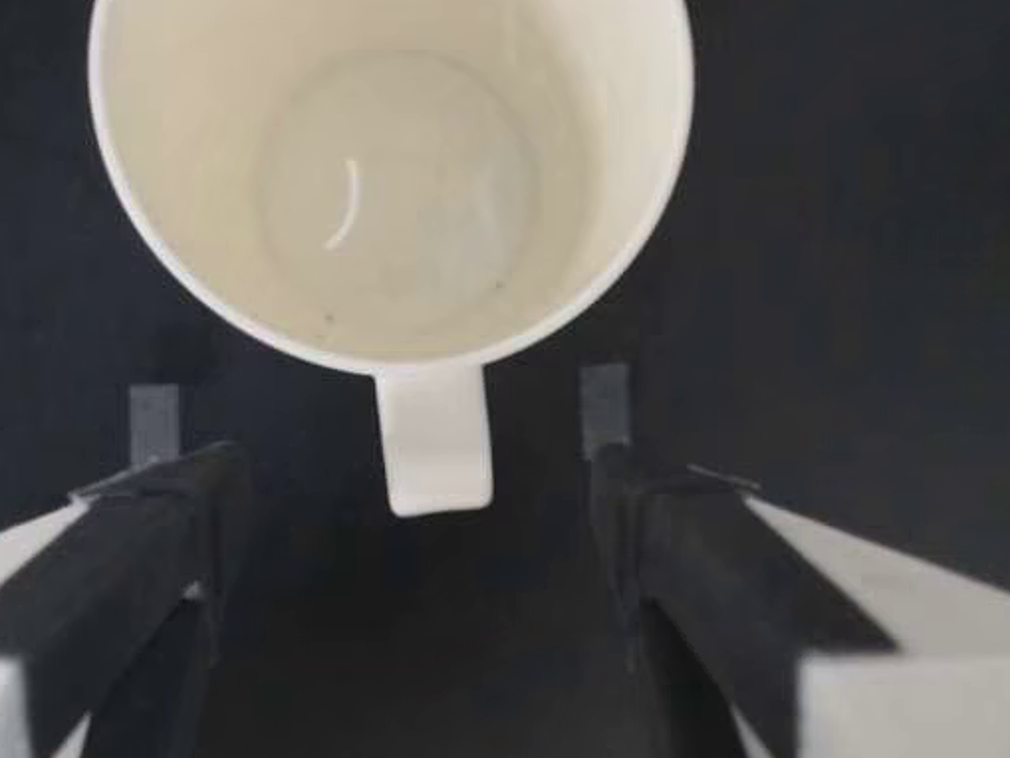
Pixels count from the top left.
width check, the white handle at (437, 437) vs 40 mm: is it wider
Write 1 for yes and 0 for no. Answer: 0
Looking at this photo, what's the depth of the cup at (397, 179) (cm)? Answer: The distance between the lens and the cup at (397, 179) is 25 cm.
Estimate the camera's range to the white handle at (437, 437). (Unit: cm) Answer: The z-distance from the camera to the white handle at (437, 437) is 18 cm.
